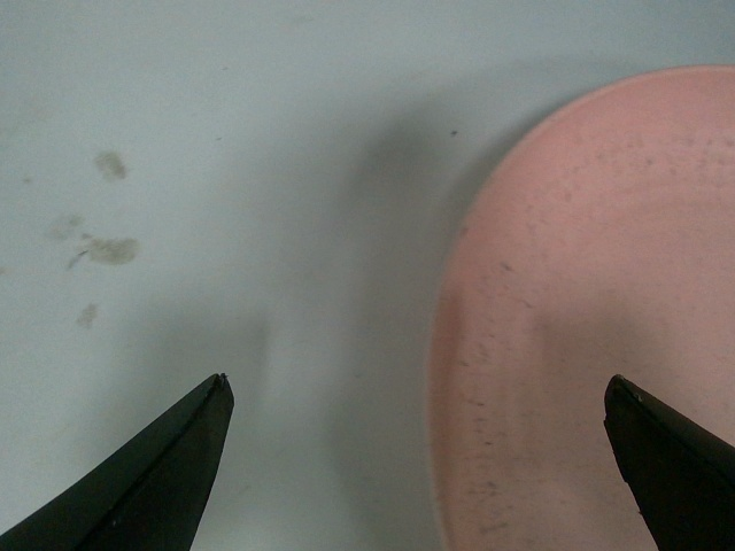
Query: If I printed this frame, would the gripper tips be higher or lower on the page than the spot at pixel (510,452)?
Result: higher
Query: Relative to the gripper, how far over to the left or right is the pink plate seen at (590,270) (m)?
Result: 0.065 to the right
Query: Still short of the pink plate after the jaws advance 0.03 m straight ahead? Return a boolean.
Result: true
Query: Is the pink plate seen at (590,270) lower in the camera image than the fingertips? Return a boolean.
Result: false
